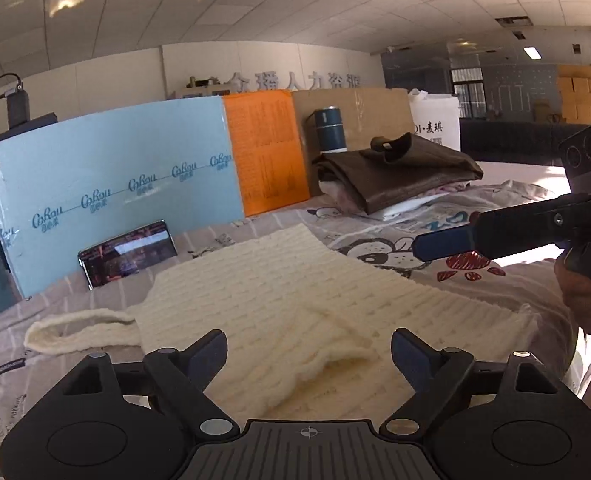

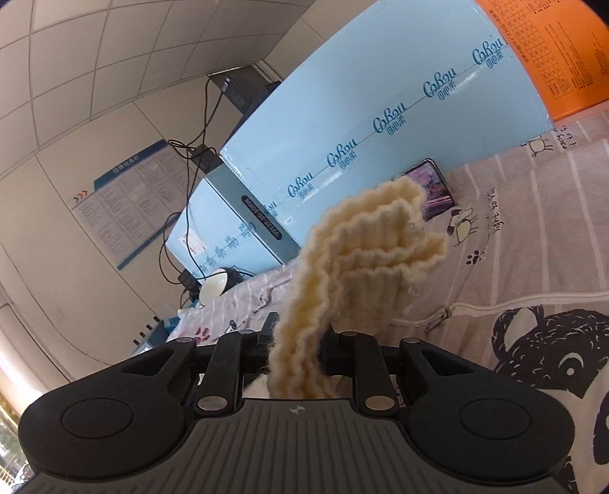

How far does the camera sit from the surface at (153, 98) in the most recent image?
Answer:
251.6 centimetres.
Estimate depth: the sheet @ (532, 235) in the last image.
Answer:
17.0 centimetres.
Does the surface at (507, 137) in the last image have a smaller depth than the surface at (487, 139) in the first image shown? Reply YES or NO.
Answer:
YES.
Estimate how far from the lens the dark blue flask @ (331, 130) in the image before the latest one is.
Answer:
71.4 centimetres.
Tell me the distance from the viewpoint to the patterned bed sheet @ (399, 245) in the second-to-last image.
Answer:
37.5 centimetres.
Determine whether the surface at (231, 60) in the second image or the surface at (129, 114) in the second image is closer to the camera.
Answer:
The surface at (129, 114) in the second image.
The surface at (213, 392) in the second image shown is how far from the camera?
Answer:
6.1 centimetres.
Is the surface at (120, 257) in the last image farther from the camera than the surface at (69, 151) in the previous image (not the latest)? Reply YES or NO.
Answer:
YES.
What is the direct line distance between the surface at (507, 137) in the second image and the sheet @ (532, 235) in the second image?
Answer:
18.9 centimetres.
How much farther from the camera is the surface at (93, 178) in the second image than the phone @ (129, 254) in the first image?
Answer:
150.0 centimetres.
